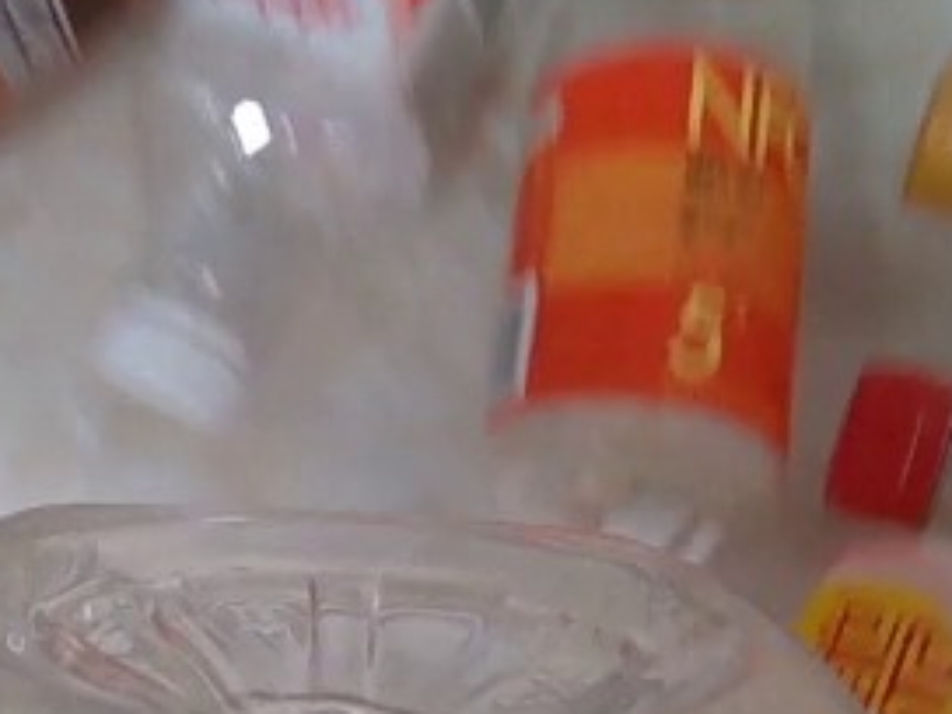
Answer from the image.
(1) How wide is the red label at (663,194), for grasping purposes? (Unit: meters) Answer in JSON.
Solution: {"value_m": 0.055}
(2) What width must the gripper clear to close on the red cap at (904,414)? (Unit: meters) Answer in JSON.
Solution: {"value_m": 0.019}
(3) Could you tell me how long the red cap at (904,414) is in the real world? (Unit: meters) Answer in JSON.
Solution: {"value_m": 0.029}
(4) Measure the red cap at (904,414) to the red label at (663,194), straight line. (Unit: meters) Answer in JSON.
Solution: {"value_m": 0.060}
